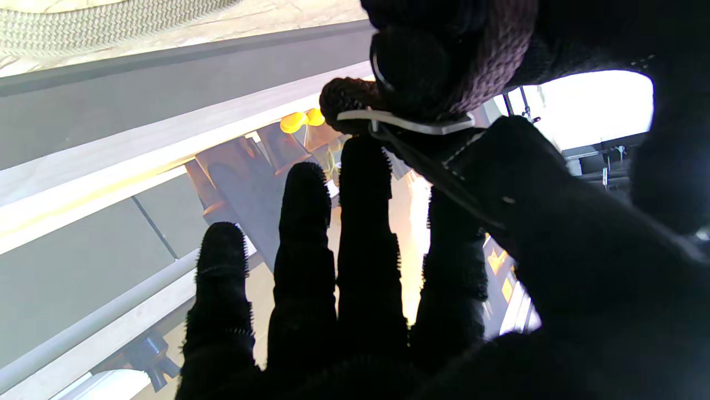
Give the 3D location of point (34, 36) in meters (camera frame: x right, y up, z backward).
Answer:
(-0.276, 0.140, -0.254)

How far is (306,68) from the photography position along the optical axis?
53.8cm

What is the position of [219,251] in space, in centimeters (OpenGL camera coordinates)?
(-5.3, -2.0, -11.9)

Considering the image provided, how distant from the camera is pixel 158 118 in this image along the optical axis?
369 mm

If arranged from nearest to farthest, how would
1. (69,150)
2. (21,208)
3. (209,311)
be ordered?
(209,311), (21,208), (69,150)

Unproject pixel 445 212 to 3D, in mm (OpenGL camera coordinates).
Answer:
(35, -5, -118)

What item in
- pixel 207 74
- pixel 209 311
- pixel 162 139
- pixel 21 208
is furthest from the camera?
pixel 207 74

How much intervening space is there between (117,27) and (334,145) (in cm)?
32.5

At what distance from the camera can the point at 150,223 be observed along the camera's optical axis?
0.341 m

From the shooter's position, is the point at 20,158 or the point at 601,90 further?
the point at 601,90

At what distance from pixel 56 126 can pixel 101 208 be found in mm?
94

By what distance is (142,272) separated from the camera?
0.327 meters

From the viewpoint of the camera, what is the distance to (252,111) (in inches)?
17.75

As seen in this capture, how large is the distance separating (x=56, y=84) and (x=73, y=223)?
0.489 feet

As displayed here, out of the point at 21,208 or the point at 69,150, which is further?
the point at 69,150

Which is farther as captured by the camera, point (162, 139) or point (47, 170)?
point (162, 139)

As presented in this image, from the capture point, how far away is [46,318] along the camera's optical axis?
0.275 meters

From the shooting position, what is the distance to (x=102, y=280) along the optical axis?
12.01 inches

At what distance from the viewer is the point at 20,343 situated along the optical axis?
26.1 cm

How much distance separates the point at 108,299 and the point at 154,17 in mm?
290

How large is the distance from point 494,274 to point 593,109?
3321mm

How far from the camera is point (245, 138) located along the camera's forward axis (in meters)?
0.435

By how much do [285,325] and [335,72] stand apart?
55.9cm
